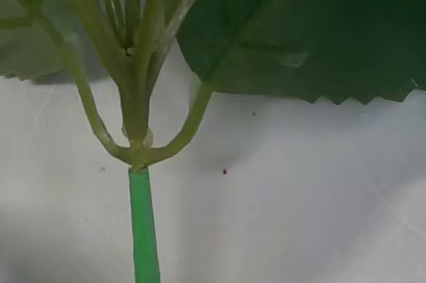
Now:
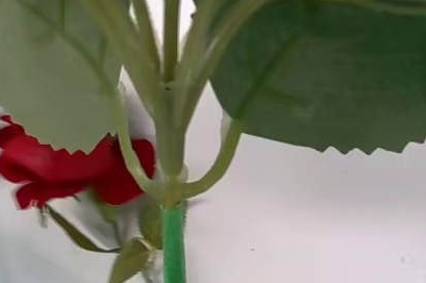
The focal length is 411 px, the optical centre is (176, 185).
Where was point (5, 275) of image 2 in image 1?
out of view
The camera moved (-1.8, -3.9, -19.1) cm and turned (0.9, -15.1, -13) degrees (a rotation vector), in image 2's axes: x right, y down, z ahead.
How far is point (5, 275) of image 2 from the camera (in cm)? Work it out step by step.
In image 1: out of view, so can't triangulate
Depth ≈ 34.7 cm
